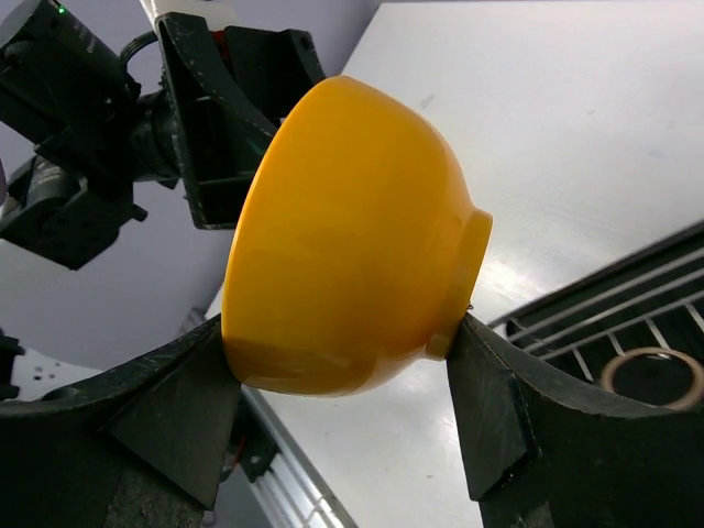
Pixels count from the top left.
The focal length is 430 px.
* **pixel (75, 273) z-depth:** 73.4 centimeters
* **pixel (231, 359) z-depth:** 11.6 centimeters
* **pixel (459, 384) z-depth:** 12.1 centimeters
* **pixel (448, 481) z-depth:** 45.8 centimeters
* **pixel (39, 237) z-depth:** 28.7 centimeters
